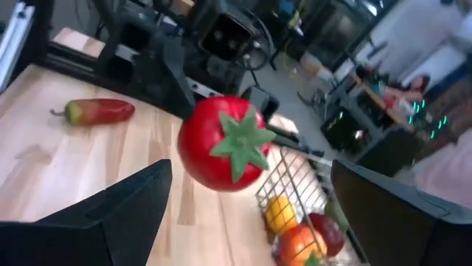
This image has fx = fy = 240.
1. Which one is more distant from the lens: the green fruit at <333, 210> or the red tomato at <202, 133>? Use a full sentence.
For the green fruit at <333, 210> versus the red tomato at <202, 133>, the deeper object is the green fruit.
2. depth of the red pepper at <87, 111>
I need it in inches. A rough figure will do. Use a full sentence.
The camera is separated from the red pepper at <87, 111> by 15 inches.
3. the red pepper at <87, 111> broader than 0.68 inches
Return a boolean.
True
